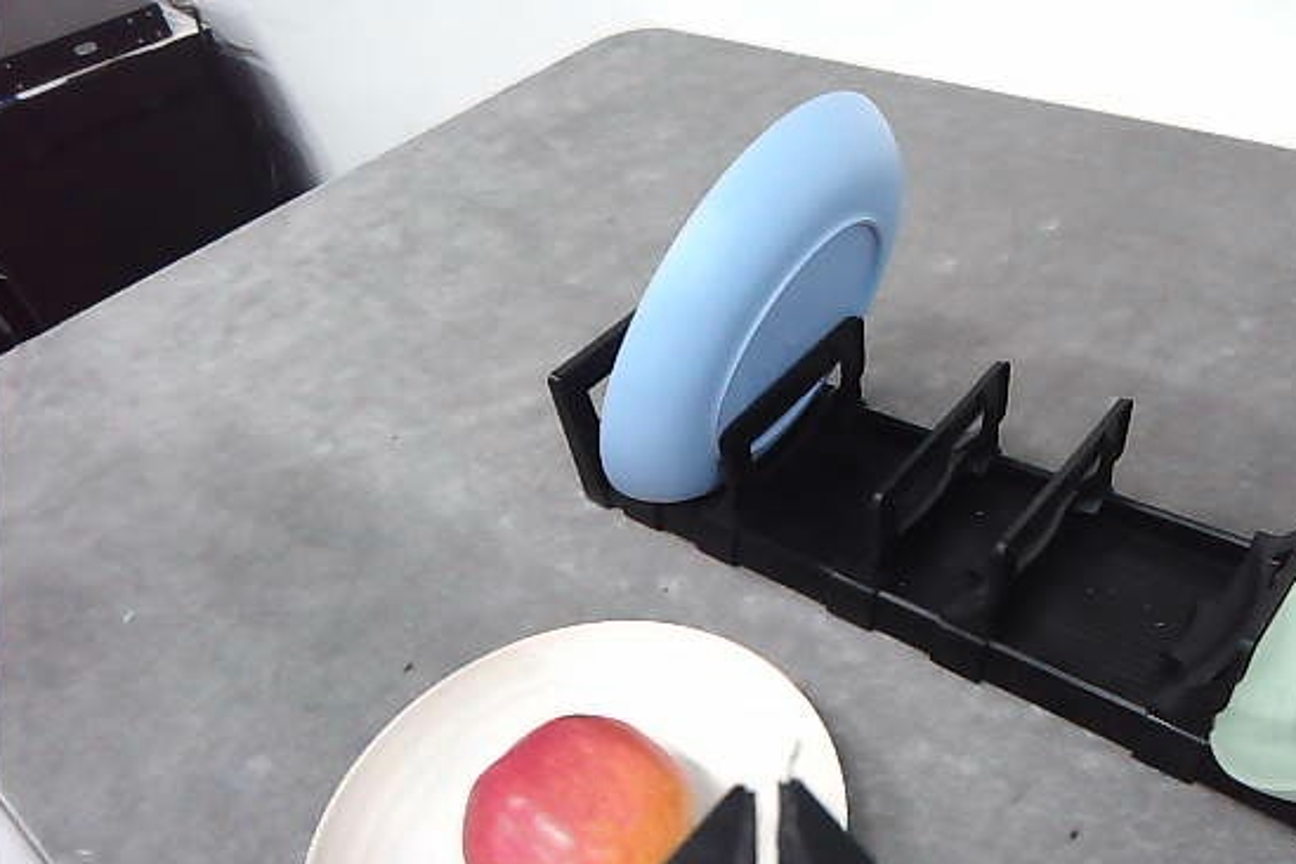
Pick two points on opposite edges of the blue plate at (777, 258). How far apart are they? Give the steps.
True size ≈ 18.3 cm
Opposite edges: (604, 464), (889, 133)
Size in pixels = sqrt((889 - 604)^2 + (464 - 133)^2) = 437 px
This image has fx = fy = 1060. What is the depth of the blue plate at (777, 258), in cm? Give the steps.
Depth = focal length * true size / size in pixels = 1060 * 18.3 / 437 = 44.4 cm
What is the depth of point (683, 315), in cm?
39.4
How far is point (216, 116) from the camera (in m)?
1.594
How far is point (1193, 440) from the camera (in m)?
0.536
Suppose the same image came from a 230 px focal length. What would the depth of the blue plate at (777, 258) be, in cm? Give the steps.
Depth = focal length * true size / size in pixels = 230 * 18.3 / 437 = 9.6 cm
